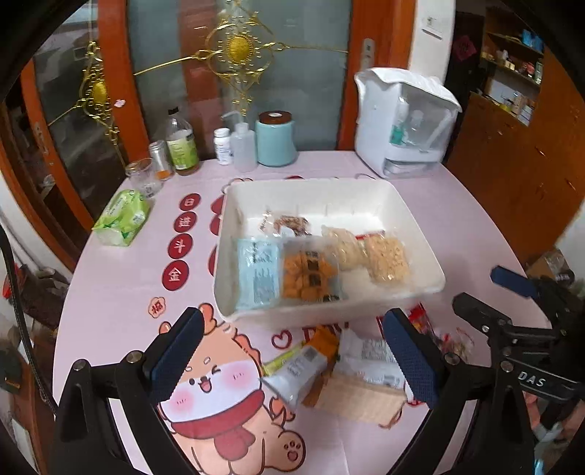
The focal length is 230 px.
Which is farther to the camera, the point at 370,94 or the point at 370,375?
the point at 370,94

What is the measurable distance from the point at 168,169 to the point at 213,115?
194 mm

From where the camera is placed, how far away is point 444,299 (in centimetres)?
32.8

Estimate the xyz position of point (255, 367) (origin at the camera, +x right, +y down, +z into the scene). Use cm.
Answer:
(-4.7, 15.8, 26.7)

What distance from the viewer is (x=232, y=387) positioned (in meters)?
0.247

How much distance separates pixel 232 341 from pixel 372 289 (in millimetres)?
227

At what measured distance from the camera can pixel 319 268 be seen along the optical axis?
0.293 m

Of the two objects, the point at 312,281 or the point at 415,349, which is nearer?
the point at 415,349

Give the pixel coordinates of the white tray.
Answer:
[420, 289]

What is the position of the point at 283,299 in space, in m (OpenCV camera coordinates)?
(-0.008, 0.065, 0.280)

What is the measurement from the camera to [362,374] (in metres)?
0.232

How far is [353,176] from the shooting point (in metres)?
0.543

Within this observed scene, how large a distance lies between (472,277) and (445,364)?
43.7cm

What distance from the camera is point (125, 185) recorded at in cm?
52.4

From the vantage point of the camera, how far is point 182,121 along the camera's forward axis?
0.453 m

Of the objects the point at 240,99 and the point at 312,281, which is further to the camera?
the point at 240,99

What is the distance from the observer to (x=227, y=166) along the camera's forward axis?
0.566 m

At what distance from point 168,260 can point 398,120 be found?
0.596m
